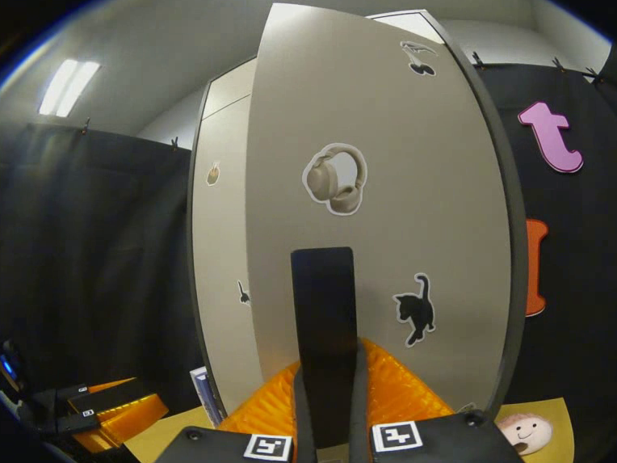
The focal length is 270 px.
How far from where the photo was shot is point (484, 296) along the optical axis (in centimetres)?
14.6

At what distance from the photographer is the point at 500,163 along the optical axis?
149mm

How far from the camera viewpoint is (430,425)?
5.3 cm

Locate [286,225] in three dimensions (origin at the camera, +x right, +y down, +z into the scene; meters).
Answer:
(-0.014, -0.005, 0.158)

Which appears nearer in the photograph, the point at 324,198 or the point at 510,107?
the point at 324,198

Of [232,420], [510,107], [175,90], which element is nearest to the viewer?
[232,420]

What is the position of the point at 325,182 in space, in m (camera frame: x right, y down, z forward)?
(0.010, -0.036, 0.166)

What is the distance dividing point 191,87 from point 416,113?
219.9 cm

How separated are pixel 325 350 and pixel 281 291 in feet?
0.159

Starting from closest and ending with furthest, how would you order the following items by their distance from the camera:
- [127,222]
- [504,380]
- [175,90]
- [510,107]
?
[504,380] → [510,107] → [127,222] → [175,90]

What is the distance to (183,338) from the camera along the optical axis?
2.653 ft

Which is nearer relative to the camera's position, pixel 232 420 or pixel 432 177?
pixel 232 420

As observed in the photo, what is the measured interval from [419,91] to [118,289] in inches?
38.96

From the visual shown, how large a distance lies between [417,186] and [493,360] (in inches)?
6.35

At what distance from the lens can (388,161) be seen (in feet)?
0.540

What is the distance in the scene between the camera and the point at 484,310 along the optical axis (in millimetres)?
145

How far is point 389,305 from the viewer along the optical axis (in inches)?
5.98

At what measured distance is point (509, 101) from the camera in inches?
18.64

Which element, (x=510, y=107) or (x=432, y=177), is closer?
(x=432, y=177)

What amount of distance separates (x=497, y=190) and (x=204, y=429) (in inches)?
8.80

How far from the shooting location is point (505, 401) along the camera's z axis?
44.5 cm

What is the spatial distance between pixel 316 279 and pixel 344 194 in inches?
2.88

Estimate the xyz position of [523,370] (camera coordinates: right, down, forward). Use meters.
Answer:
(0.603, 0.429, 0.435)
